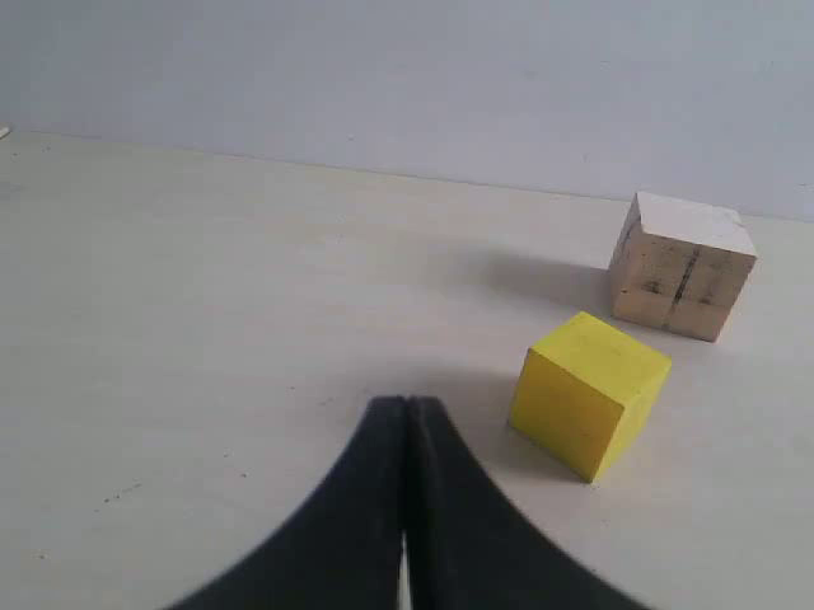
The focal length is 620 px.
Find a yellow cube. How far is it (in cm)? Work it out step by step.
Location: (588, 394)
Endpoints: (551, 453), (618, 330)
Span in the image = √((618 − 551)² + (453 − 330)²) = 140 px
Actual span ≈ 8.2 cm
Distance = focal length × actual span ÷ span in the image = 620 × 8.2 ÷ 140 = 36.3 cm
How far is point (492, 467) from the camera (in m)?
0.353
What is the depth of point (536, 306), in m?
0.496
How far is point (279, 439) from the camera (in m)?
0.350
